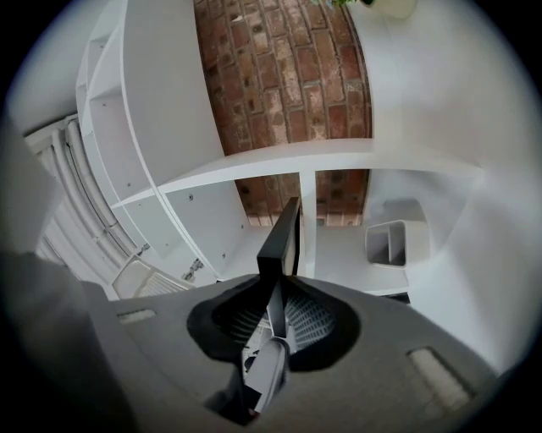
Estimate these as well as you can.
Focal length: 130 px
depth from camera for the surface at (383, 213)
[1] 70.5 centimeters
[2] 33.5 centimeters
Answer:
[2] 33.5 centimeters
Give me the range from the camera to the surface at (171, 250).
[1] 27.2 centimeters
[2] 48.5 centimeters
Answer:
[2] 48.5 centimeters
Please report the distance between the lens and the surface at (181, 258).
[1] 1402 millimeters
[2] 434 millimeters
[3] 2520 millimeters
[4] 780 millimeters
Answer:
[2] 434 millimeters
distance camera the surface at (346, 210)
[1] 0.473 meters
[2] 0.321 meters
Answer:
[1] 0.473 meters
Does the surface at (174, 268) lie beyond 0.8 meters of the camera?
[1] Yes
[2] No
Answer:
[2] No
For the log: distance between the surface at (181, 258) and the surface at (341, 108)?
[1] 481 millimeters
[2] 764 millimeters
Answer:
[2] 764 millimeters
